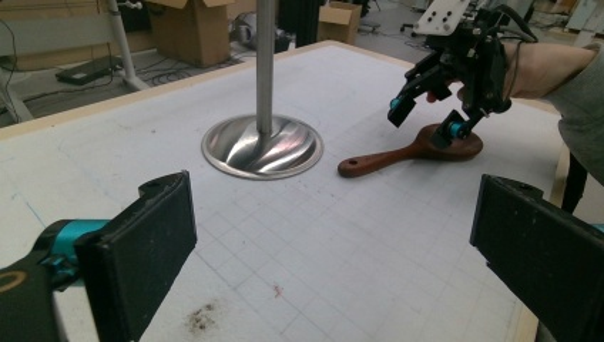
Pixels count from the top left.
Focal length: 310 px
What depth does the camera see pixel (486, 297) at? Answer: The camera depth at pixel (486, 297) is 240 millimetres.
What depth does the camera see pixel (516, 81) at? Answer: The camera depth at pixel (516, 81) is 334 millimetres.
What depth does the camera see pixel (336, 220) at? Answer: The camera depth at pixel (336, 220) is 293 millimetres.
What depth does the camera see pixel (195, 294) at? Answer: The camera depth at pixel (195, 294) is 223 millimetres.
What depth does the camera see pixel (385, 39) at? Answer: The camera depth at pixel (385, 39) is 3443 millimetres.
